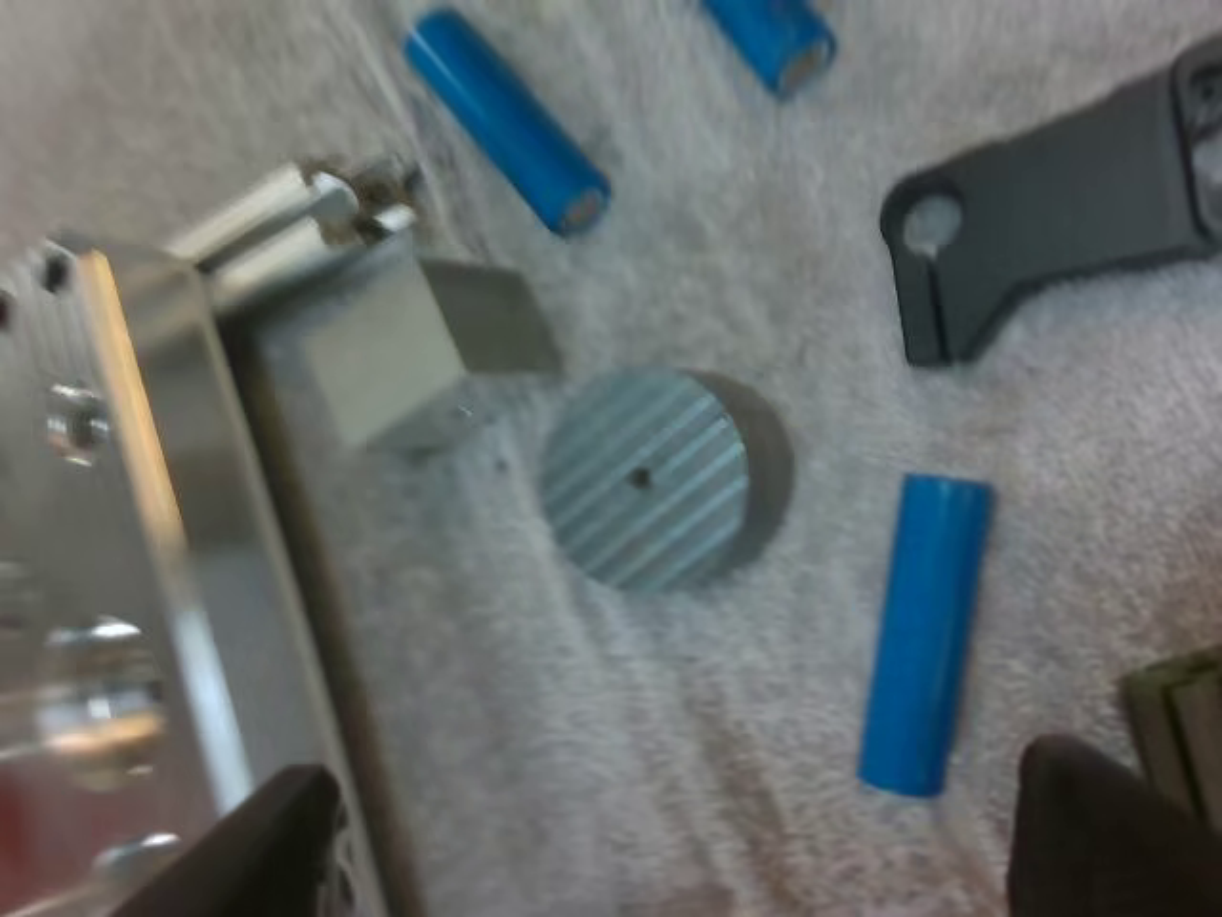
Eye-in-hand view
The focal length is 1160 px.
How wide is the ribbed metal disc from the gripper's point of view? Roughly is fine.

5 centimetres

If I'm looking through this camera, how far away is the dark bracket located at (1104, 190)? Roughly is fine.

Around 22 centimetres.

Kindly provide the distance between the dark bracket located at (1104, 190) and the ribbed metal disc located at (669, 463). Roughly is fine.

Just about 10 centimetres.

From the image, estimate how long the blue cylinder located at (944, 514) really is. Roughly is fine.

Around 6 centimetres, longest side.

